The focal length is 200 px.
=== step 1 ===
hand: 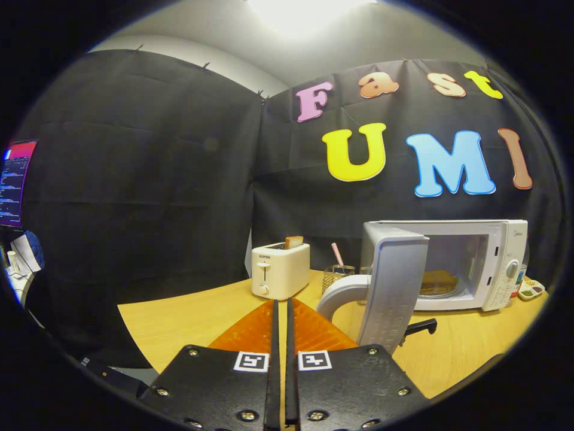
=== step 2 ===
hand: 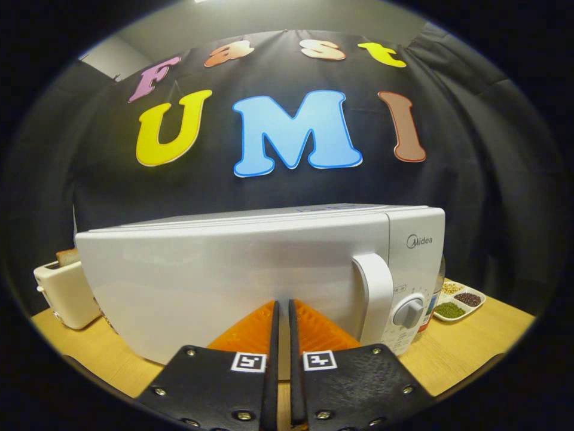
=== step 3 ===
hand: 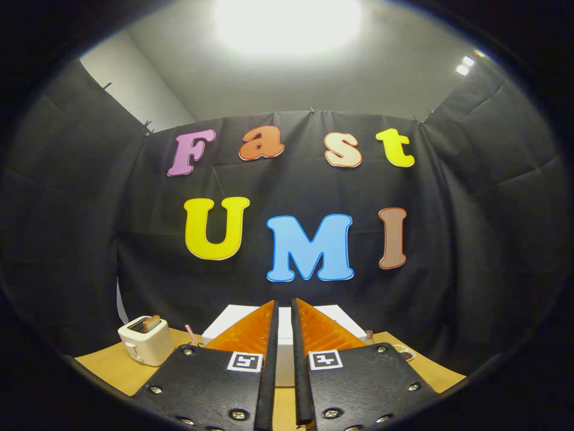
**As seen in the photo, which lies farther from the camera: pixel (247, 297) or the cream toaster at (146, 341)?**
Pixel (247, 297)

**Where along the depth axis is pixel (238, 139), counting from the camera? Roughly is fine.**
About 917 mm

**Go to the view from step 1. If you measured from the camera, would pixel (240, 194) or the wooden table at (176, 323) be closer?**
The wooden table at (176, 323)

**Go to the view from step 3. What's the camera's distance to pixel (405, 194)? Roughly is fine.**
About 797 mm

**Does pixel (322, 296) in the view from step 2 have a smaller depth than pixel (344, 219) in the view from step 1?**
Yes

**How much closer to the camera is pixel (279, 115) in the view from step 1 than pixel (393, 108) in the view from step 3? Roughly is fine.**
680 mm

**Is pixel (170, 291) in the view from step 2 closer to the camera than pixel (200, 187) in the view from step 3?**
Yes

